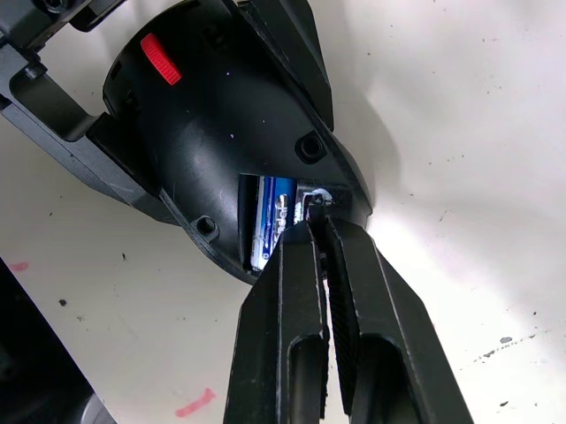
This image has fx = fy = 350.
What is the distance between the camera and pixel (23, 91)?
1. 15.9 centimeters 2. 9.0 centimeters
2
depth from camera for pixel (156, 356)
1. 8.2 centimeters 2. 14.7 centimeters
2
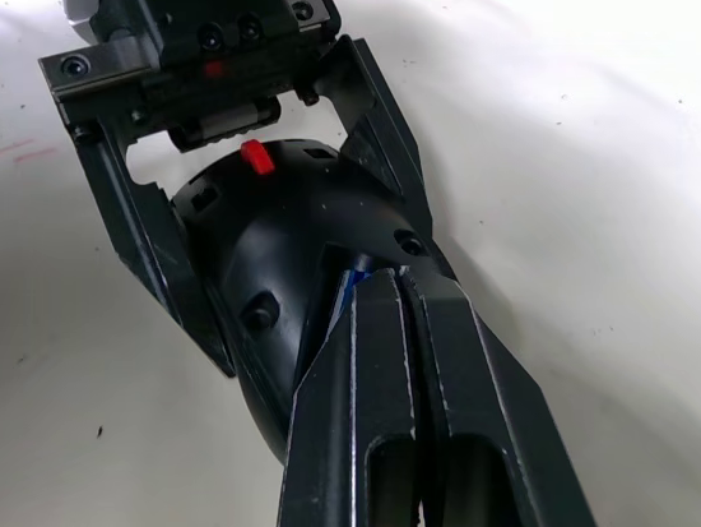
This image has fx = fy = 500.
What is the distance between the camera and pixel (390, 186)?
1. 14.1 centimeters 2. 25.8 centimeters
1
depth from camera for pixel (600, 280)
1. 9.6 centimeters 2. 14.3 centimeters 3. 6.4 centimeters
2
